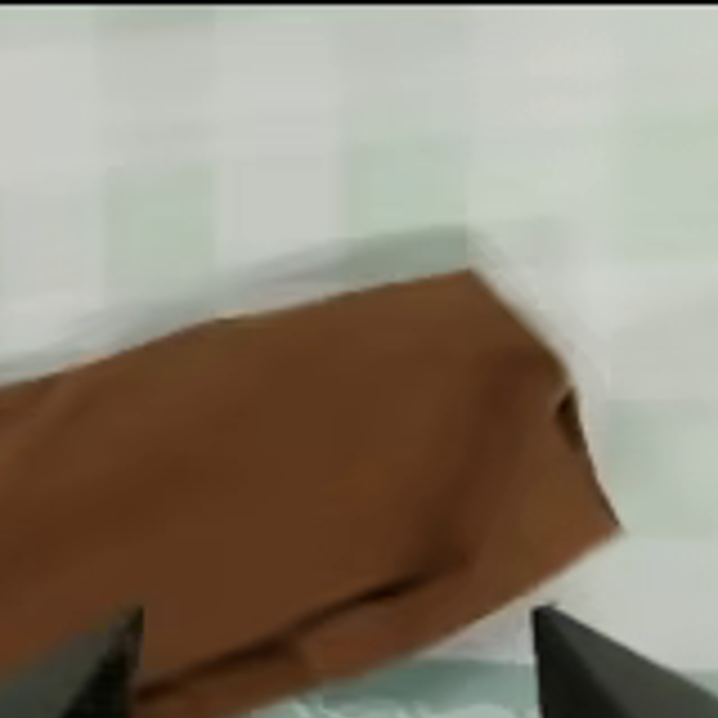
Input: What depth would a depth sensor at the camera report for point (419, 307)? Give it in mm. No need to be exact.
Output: Maybe 309 mm.
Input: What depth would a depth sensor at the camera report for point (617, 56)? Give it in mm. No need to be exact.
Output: Maybe 293 mm.
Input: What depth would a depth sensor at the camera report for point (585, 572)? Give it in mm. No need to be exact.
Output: Maybe 304 mm.
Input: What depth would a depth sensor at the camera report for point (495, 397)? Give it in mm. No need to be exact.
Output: Maybe 304 mm.
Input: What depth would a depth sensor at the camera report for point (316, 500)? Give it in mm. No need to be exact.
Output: Maybe 318 mm.
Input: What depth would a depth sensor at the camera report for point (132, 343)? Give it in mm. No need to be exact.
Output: Maybe 341 mm.
